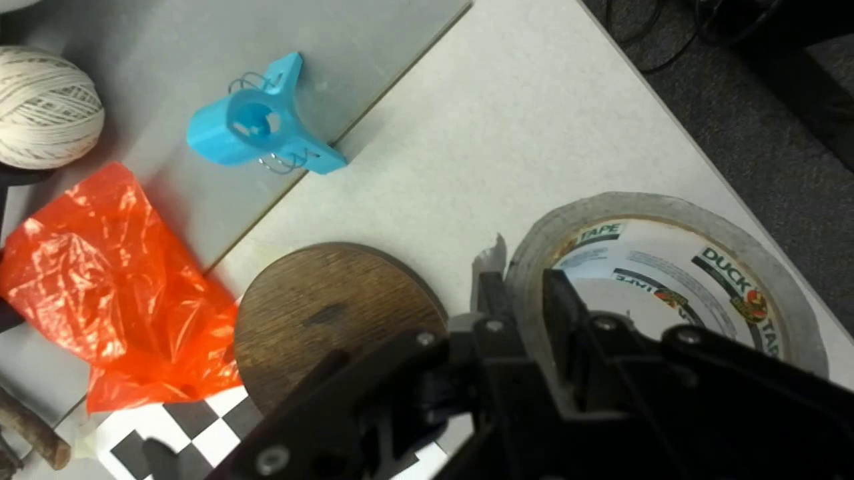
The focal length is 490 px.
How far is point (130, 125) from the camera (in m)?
0.36
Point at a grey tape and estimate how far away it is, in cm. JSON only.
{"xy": [693, 280], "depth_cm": 19.0}
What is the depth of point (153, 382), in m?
0.39
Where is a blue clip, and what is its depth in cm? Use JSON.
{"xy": [261, 126], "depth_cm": 24.6}
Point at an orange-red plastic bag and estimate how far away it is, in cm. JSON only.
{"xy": [121, 287], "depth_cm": 37.0}
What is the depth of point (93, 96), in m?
0.34
